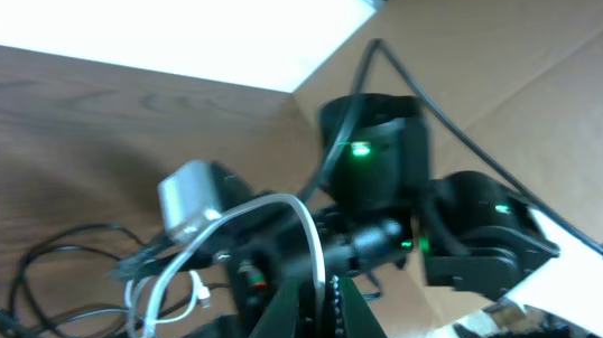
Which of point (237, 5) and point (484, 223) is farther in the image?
point (237, 5)

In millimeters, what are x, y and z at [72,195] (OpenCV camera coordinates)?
(-294, 34, 480)

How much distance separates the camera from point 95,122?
1.881 feet

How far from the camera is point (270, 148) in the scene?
35.12 inches

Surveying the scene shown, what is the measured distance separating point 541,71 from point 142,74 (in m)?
0.850

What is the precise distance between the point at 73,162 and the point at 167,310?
238 mm

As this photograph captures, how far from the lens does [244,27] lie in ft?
2.596

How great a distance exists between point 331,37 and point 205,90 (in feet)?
1.288

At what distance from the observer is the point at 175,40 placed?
71.5cm

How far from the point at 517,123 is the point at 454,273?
72.9 cm

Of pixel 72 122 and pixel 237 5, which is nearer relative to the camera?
pixel 72 122

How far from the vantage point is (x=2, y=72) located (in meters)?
0.515

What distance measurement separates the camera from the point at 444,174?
0.886 m

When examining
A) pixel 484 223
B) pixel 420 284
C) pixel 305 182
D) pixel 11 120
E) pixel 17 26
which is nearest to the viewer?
pixel 484 223

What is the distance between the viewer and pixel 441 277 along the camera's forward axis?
235 mm

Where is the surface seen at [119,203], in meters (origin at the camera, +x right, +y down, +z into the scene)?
(-0.254, 0.048, 0.521)

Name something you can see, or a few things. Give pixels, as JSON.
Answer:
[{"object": "white cable", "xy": [308, 235]}, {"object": "white plug", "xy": [202, 294]}]

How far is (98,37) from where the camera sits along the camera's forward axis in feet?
2.008
